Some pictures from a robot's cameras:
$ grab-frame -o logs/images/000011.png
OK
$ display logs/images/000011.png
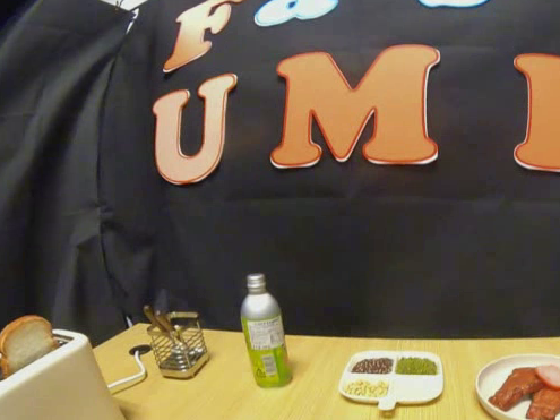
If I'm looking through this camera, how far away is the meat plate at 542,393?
~0.334 m
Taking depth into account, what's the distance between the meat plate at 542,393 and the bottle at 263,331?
~0.415 m
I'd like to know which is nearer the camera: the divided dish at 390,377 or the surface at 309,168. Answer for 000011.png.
The divided dish at 390,377
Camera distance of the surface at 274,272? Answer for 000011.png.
~0.878 m
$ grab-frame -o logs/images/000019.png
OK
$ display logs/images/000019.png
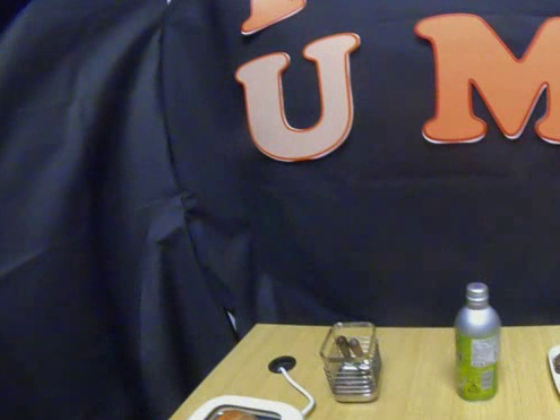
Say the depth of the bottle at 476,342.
~0.375 m
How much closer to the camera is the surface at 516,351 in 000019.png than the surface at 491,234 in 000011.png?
0.172 m
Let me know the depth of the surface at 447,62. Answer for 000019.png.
~0.598 m
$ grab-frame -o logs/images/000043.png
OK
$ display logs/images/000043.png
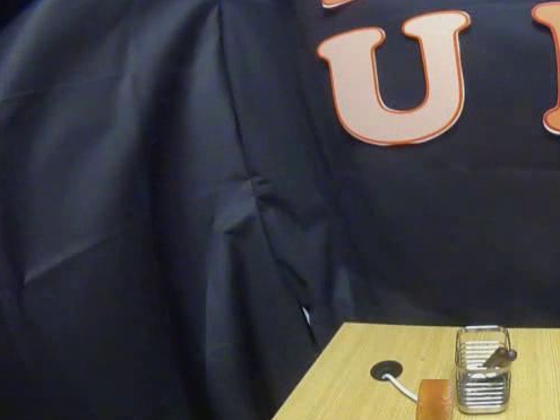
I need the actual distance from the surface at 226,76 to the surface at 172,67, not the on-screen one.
~0.153 m
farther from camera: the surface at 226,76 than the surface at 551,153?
Yes
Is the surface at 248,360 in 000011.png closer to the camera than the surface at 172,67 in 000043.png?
Yes
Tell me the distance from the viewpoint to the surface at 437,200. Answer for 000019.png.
~0.679 m
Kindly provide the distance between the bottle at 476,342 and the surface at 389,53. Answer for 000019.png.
~0.617 m
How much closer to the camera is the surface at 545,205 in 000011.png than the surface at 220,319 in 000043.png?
0.225 m
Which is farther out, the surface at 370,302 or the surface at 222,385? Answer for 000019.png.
The surface at 370,302
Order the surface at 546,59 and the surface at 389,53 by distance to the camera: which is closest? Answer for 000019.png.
The surface at 546,59
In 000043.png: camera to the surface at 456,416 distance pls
~0.371 m
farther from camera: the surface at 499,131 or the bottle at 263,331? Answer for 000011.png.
The surface at 499,131
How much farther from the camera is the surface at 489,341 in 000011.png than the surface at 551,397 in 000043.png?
0.238 m
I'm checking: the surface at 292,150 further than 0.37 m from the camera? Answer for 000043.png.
Yes
